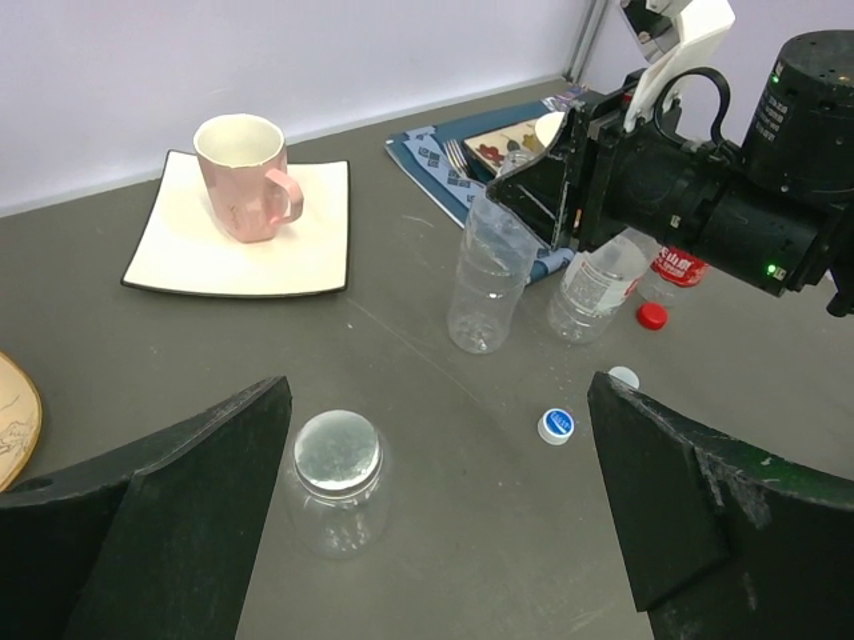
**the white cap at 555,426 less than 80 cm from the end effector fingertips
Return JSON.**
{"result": true}

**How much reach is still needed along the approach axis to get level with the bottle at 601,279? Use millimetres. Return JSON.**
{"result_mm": 255}

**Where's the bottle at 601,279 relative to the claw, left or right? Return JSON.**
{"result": "right"}

